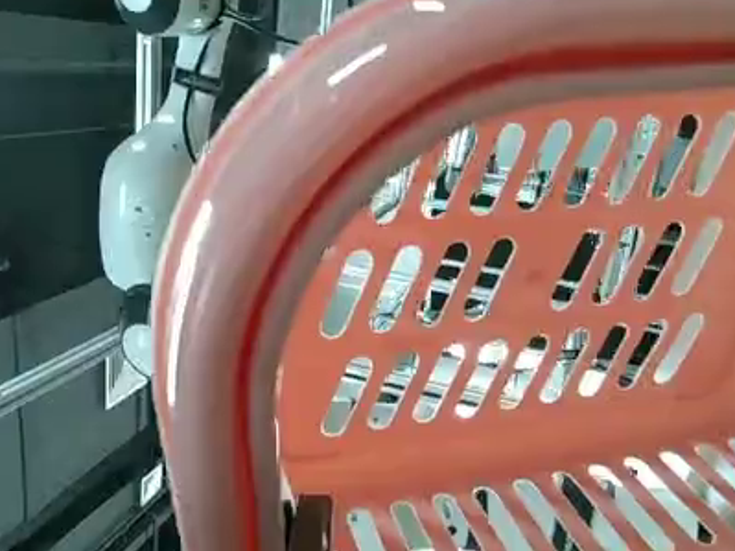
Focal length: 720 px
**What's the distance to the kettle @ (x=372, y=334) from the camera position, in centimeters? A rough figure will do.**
I don't see any kettle in this image.

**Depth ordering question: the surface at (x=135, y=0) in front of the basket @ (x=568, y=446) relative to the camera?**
No

